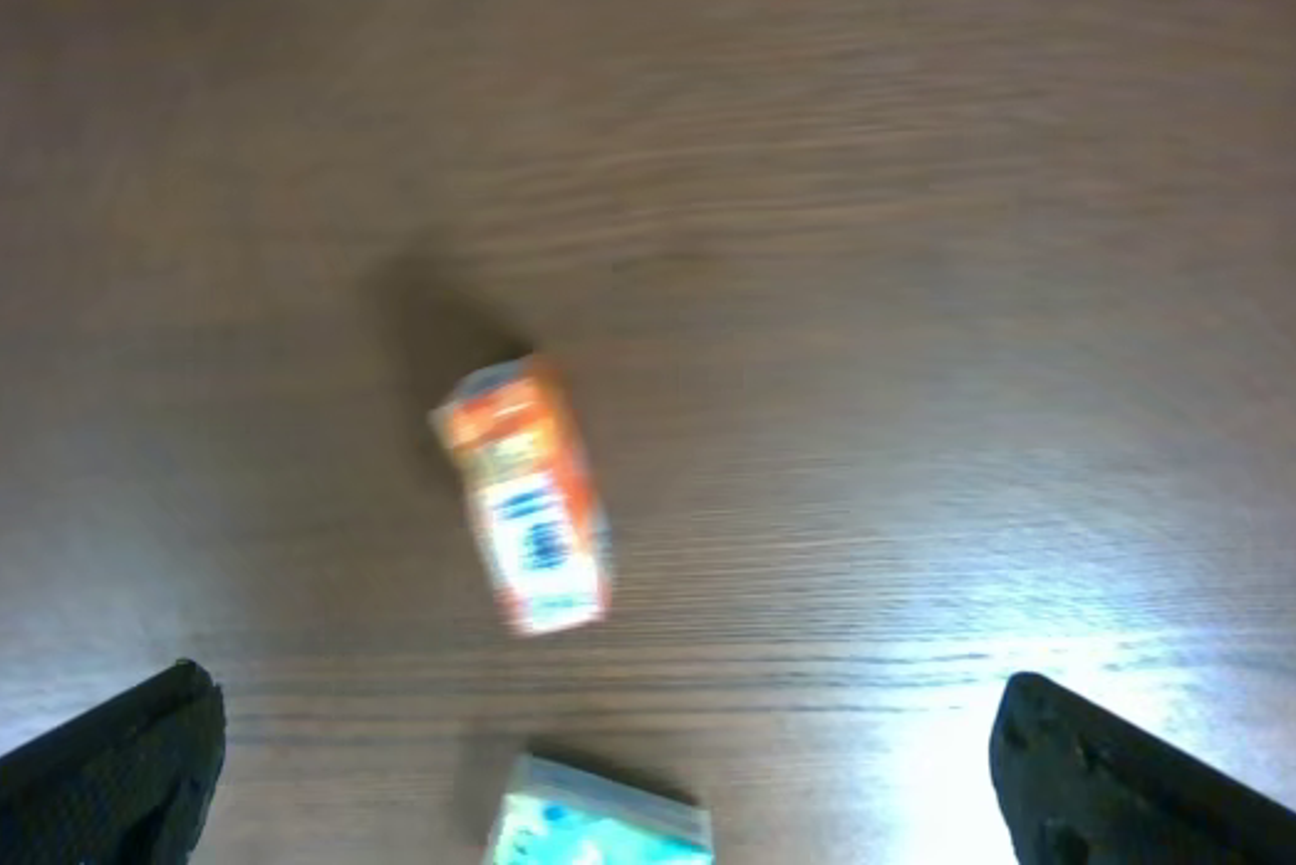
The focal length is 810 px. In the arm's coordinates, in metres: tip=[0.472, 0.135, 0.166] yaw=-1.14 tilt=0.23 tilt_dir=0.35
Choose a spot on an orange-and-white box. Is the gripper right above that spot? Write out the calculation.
Orange-and-white box: at (504, 422)
Going straight down, the gripper lands at: (597, 417)
Gap right in the image ≈ -0.025 m
Gap up in the image ≈ 0.008 m
Image right, in the arm's axes = (cos(yaw), sin(yaw)) = (cos(-1.14), sin(-1.14)) = (0.418, -0.909)
Image up, in the arm's axes = (-sin(yaw), cos(yaw)) = (0.909, 0.418)
Move = gap right · image right + gap up · image up = -0.025 · (0.418, -0.909) + 0.008 · (0.909, 0.418) = (-0.003, 0.026) m
Goal = tip + move = (0.472, 0.135) + (-0.003, 0.026) = (0.469, 0.161) m
Length of the move = √((-0.003)² + 0.026²) = 0.026 m
Lined up (within 0.02 m)? 0.026 ≥ 0.02, so no
